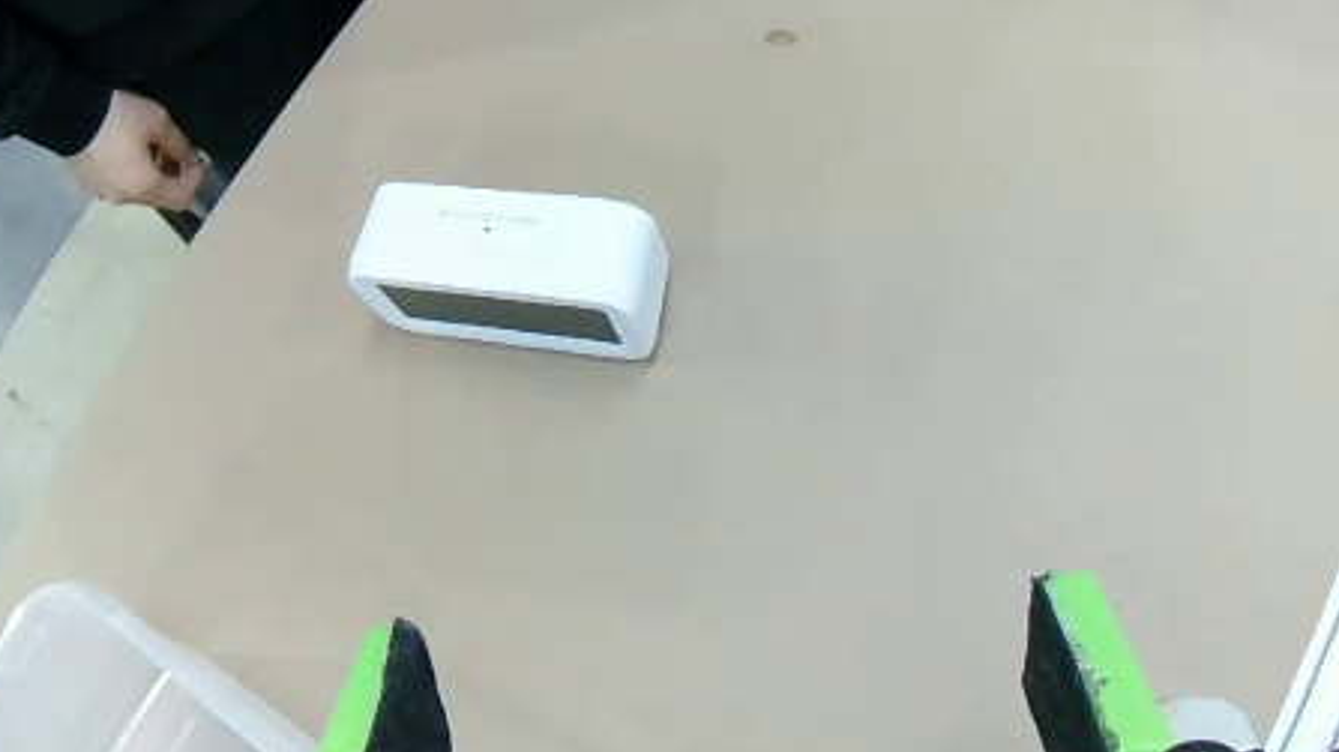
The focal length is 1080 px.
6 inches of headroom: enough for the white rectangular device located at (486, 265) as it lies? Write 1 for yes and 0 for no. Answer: 1
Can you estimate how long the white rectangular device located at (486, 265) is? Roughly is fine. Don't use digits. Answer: Five inches
